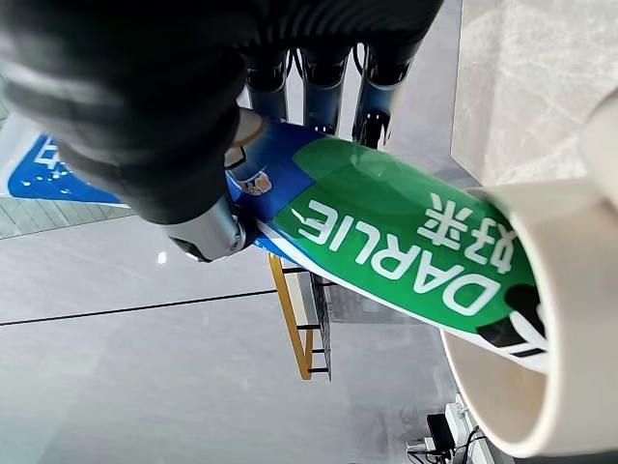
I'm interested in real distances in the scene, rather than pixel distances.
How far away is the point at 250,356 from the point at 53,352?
0.476 m

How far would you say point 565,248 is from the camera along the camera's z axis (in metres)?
0.094

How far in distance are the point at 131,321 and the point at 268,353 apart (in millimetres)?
298

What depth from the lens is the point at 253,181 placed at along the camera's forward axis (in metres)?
0.116

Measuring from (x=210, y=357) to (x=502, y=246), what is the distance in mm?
676

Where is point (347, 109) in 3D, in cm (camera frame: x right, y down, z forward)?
(6.9, -17.9, 39.4)

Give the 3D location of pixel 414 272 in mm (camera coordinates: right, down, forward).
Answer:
(45, 9, 112)

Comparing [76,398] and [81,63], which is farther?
[76,398]

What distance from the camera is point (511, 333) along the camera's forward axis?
0.103 meters

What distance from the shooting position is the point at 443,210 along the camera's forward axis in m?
0.114

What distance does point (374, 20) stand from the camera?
71mm

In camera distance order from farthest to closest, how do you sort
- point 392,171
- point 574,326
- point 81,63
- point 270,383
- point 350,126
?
point 270,383, point 350,126, point 392,171, point 574,326, point 81,63

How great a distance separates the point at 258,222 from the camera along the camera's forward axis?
11.7 cm

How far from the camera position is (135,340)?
67.4 centimetres

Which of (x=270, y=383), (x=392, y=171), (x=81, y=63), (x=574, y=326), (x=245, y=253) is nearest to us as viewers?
(x=81, y=63)

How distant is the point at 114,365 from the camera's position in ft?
2.381

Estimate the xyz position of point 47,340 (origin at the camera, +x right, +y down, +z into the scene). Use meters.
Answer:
(-0.566, 0.215, 0.701)

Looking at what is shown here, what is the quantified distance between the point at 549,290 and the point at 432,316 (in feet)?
0.120

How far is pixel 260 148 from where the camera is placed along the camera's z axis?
0.119 metres

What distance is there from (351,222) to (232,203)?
1.78 inches

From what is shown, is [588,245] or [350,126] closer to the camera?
[588,245]

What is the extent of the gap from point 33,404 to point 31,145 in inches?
41.56

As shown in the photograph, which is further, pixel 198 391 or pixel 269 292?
pixel 198 391
